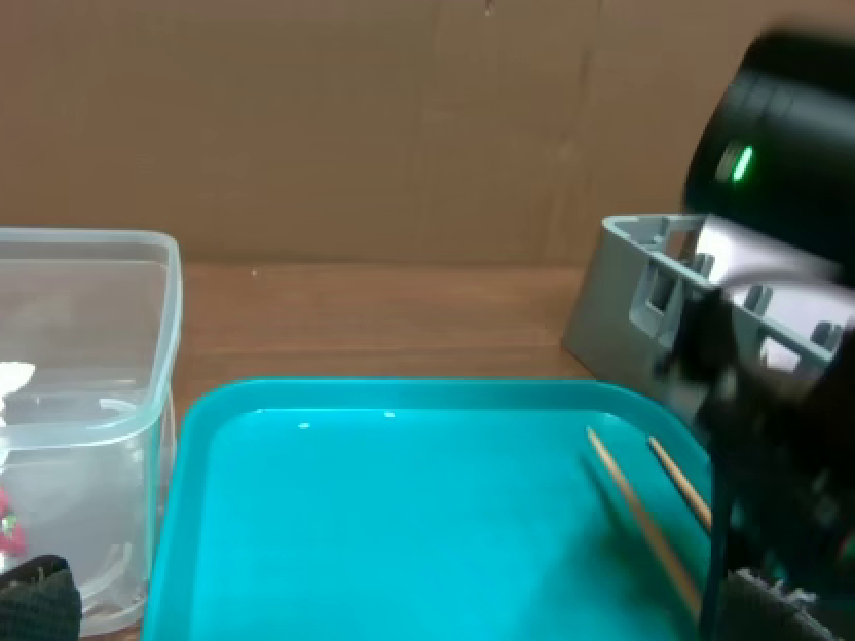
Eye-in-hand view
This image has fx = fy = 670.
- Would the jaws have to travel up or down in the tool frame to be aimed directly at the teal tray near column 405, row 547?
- Shift down.
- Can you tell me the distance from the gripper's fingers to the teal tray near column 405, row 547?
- 23.5 cm away.
